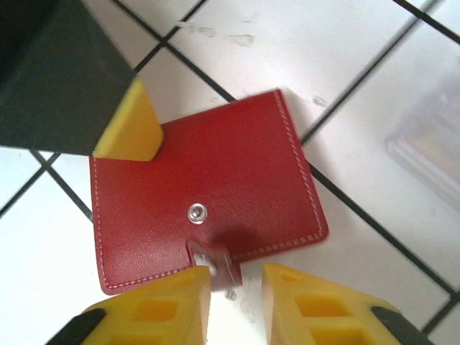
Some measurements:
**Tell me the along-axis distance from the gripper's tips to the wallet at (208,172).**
About 51 millimeters.

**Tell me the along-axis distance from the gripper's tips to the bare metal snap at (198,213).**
About 40 millimeters.

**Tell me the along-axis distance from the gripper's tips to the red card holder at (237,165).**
About 52 millimeters.

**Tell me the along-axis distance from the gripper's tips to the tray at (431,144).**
About 62 millimeters.

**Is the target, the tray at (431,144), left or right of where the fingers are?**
Right.

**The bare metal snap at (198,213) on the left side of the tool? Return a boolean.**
True

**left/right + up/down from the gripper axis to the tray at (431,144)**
Right by 96 millimeters, up by 25 millimeters.

